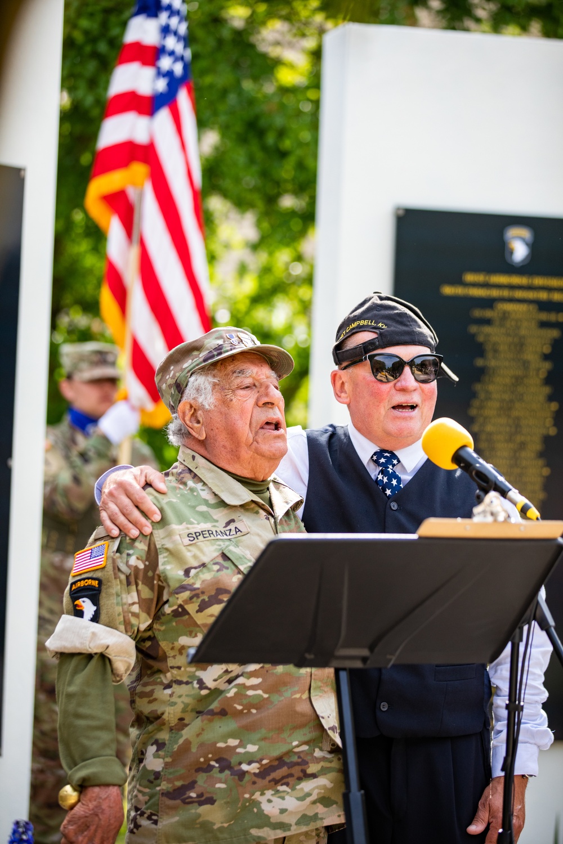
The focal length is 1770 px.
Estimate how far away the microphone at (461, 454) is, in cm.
424.2
